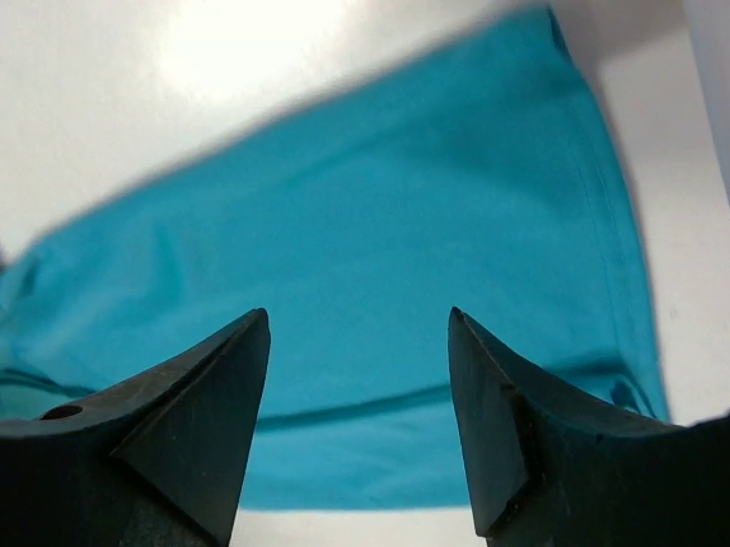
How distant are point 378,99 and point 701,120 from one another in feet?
0.38

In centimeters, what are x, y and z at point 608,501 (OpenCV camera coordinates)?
(2.6, 2.4, 5.2)

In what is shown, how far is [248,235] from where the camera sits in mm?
253

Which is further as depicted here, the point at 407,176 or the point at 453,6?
the point at 407,176

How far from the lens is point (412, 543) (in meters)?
0.46

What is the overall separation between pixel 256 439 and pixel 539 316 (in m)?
0.25

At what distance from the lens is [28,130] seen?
0.24m

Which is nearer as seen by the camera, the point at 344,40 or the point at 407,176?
the point at 344,40

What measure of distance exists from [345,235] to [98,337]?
0.21 metres

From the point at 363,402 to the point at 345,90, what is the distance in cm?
20.7

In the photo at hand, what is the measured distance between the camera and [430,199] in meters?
0.21

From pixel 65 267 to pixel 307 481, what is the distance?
246mm

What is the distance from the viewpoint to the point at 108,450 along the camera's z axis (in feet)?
0.20

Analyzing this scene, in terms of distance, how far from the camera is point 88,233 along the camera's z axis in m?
0.28

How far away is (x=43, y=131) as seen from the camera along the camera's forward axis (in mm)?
240

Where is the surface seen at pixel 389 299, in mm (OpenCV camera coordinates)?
(13, 13, 260)

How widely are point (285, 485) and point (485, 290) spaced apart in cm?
28.1

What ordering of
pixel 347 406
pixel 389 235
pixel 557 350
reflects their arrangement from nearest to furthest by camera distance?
pixel 389 235 < pixel 557 350 < pixel 347 406

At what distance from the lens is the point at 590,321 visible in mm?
239

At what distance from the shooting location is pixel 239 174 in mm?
229

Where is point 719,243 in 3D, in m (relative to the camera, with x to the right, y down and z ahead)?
(0.144, -0.012, 0.198)

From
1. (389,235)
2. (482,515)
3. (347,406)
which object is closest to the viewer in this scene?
(482,515)

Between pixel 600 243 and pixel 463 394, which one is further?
pixel 600 243
